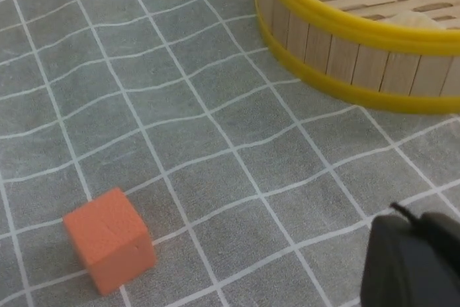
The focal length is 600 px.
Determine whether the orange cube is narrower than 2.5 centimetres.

No

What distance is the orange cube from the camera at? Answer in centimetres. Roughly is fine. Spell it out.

Thirty-two centimetres

